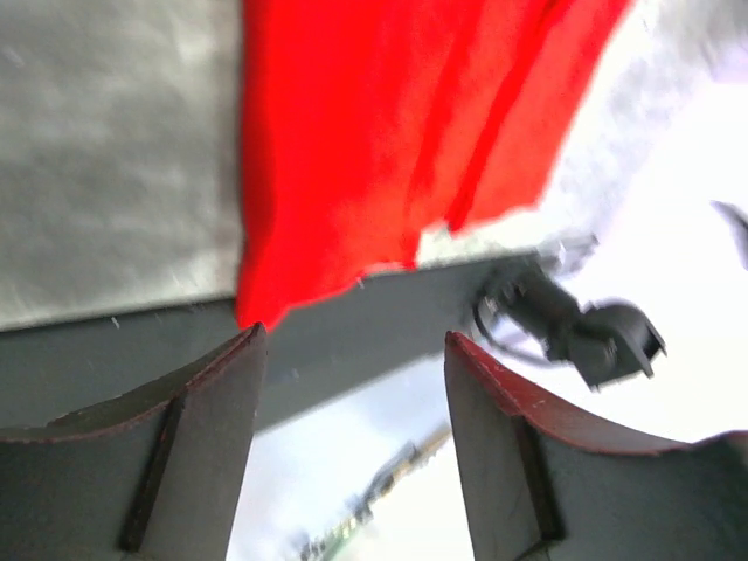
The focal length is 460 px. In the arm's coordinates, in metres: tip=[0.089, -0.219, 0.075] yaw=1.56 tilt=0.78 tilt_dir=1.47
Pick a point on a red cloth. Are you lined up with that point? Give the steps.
Red cloth: pixel (401, 116)
Spot straight below the gripper: (247, 237)
Gap right in the image ≈ 0.082 m
Gap up in the image ≈ 0.016 m
Image right, in the arm's axes = (cos(yaw), sin(yaw)) = (cos(1.56), sin(1.56)) = (0.011, 1.000)
Image up, in the arm's axes = (-sin(yaw), cos(yaw)) = (-1.000, 0.011)
Move = gap right × image right + gap up × image up = 0.082 × (0.011, 1.000) + 0.016 × (-1.000, 0.011) = (-0.015, 0.082) m
New position = tip + move = (0.089, -0.219) + (-0.015, 0.082) = (0.074, -0.137) m
Distance to move = √((-0.015)² + 0.082²) = 0.083 m
Lined up (within 0.02 m)? 0.083 ≥ 0.02, so no
